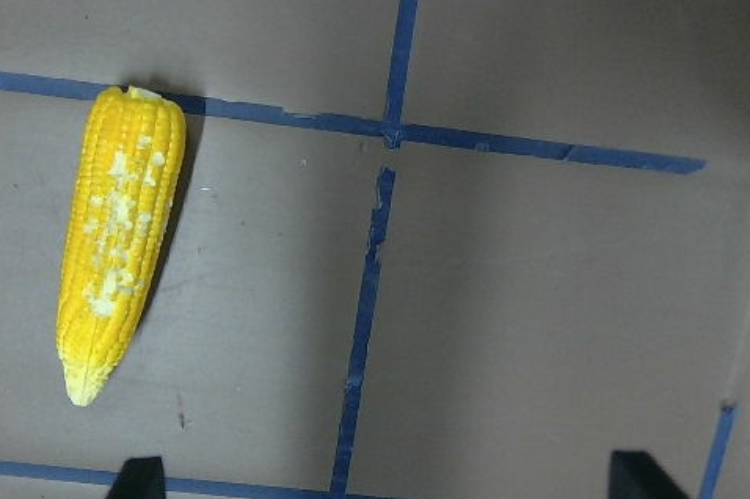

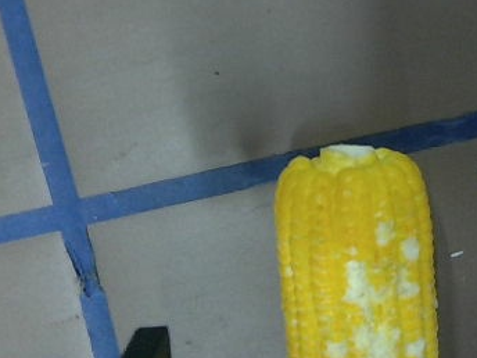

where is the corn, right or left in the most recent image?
right
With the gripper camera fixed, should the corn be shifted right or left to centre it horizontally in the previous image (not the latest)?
right
